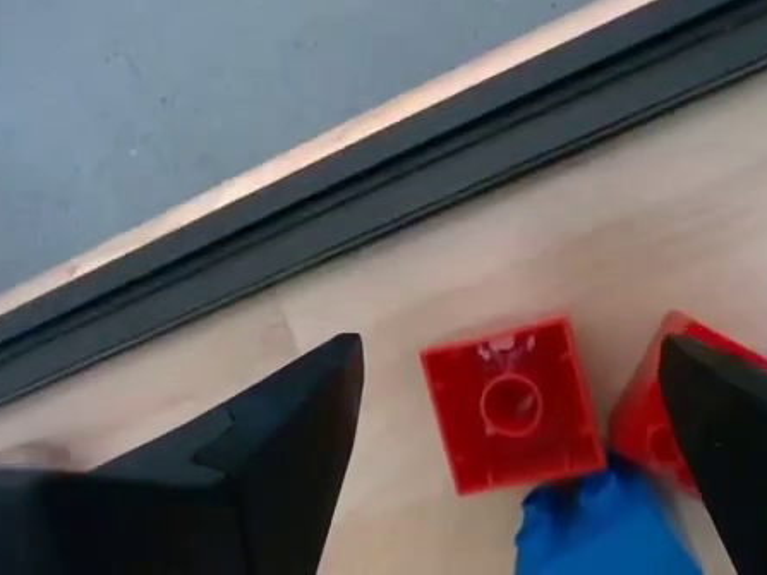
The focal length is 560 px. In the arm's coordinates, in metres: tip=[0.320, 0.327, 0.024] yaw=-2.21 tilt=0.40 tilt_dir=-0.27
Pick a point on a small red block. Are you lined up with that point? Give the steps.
Small red block: at (507, 407)
Where the gripper would land: (512, 364)
Offset right in the image ≈ -0.001 m
Offset up in the image ≈ -0.010 m
Image right, in the arm's axes = (cos(yaw), sin(yaw)) = (cos(-2.21), sin(-2.21)) = (-0.597, -0.803)
Image up, in the arm's axes = (-sin(yaw), cos(yaw)) = (0.803, -0.597)
Move = offset right × image right + offset up × image up = -0.001 × (-0.597, -0.803) + (-0.010) × (0.803, -0.597) = (-0.007, 0.007) m
New position = tip + move = (0.320, 0.327) + (-0.007, 0.007) = (0.313, 0.334) m
Distance to move = √((-0.007)² + 0.007²) = 0.010 m
Lined up (within 0.02 m)? 0.010 < 0.02, so yes
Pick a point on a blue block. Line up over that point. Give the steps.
Blue block: at (592, 524)
Where the gripper would land: (512, 364)
Offset right in the image ≈ 0.016 m
Offset up in the image ≈ -0.029 m
Image right, in the arm's axes = (cos(yaw), sin(yaw)) = (cos(-2.21), sin(-2.21)) = (-0.597, -0.803)
Image up, in the arm's axes = (-sin(yaw), cos(yaw)) = (0.803, -0.597)
Move = offset right × image right + offset up × image up = 0.016 × (-0.597, -0.803) + (-0.029) × (0.803, -0.597) = (-0.033, 0.004) m
New position = tip + move = (0.320, 0.327) + (-0.033, 0.004) = (0.287, 0.331) m
Distance to move = √((-0.033)² + 0.004²) = 0.033 m
Lined up already (within 0.02 m)? 0.033 ≥ 0.02, so no
